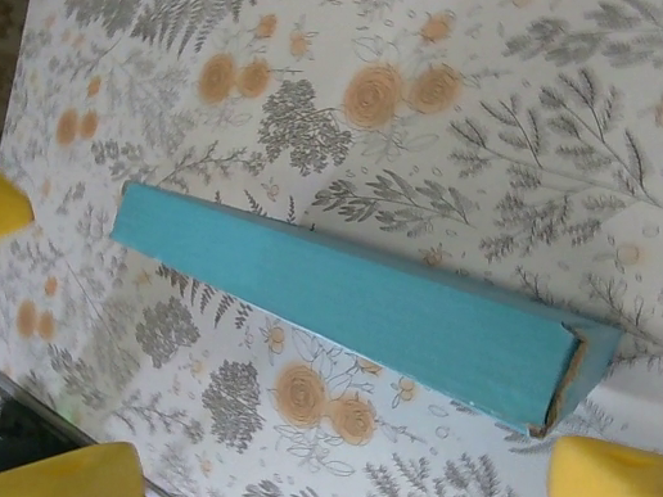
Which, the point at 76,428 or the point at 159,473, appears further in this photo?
the point at 76,428

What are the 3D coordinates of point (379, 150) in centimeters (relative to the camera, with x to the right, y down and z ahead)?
(3.0, -5.9, 30.9)

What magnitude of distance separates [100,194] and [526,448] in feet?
1.359

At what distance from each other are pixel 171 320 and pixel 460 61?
0.279m

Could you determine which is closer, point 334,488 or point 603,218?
point 603,218

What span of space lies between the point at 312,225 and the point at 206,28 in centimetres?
20.5

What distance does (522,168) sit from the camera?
260 millimetres

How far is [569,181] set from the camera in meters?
0.247

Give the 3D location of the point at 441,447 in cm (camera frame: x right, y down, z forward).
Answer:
(5.9, 10.7, 26.4)

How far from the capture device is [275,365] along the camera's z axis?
0.333 meters

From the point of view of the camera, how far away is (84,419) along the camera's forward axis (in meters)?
0.444

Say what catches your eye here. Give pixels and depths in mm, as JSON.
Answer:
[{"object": "box", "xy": [348, 303], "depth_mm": 153}]

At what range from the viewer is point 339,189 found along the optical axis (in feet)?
1.057

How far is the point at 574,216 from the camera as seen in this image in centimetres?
24.3

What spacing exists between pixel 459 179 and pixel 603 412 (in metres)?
0.138

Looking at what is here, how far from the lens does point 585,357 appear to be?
13.4 centimetres

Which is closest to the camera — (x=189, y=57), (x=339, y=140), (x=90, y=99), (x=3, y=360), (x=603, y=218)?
(x=603, y=218)

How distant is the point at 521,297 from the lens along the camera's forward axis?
0.826 ft
